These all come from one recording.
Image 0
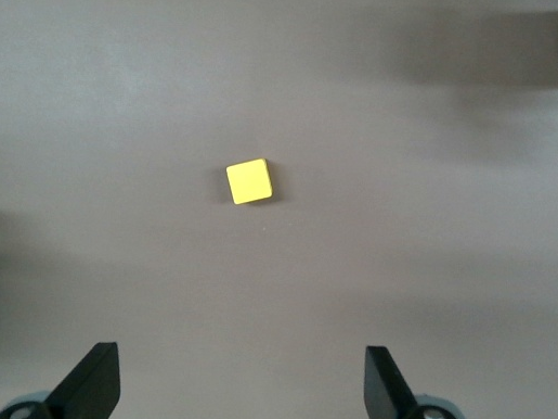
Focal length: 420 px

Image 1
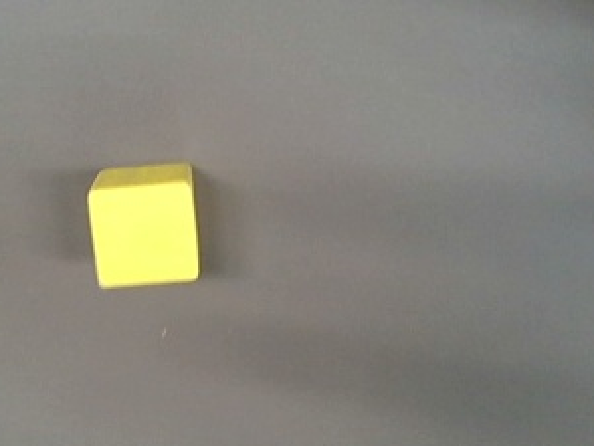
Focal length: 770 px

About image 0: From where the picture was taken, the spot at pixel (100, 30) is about fifty-six centimetres away.
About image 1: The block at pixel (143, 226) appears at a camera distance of thirty-six centimetres.
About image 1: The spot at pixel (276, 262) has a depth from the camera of forty-three centimetres.
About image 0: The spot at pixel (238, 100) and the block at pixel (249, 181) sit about twelve centimetres from each other.
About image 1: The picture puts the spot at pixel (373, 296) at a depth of forty-four centimetres.
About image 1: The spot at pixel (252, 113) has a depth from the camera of forty centimetres.
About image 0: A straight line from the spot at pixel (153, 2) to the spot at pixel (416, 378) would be sixty-five centimetres long.
